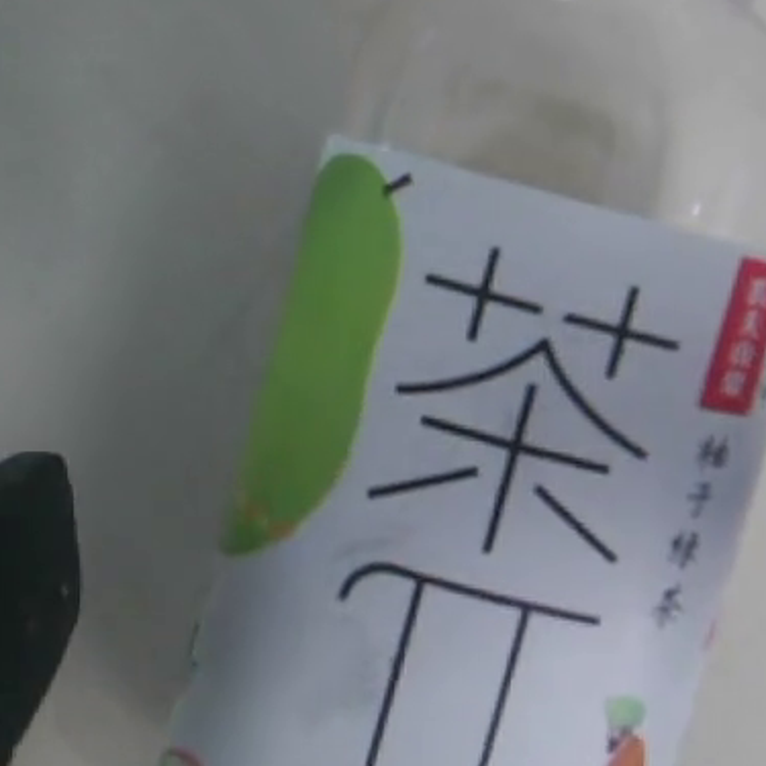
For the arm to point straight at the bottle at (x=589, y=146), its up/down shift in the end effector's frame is 4.3 cm up.
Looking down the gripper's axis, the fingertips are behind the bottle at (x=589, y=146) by 0.8 cm.
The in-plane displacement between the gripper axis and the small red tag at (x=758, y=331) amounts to 3.1 cm to the right and 2.6 cm up.
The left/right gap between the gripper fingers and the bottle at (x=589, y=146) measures 1.3 cm to the right.
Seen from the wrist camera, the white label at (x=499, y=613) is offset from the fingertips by 0.3 cm to the right.
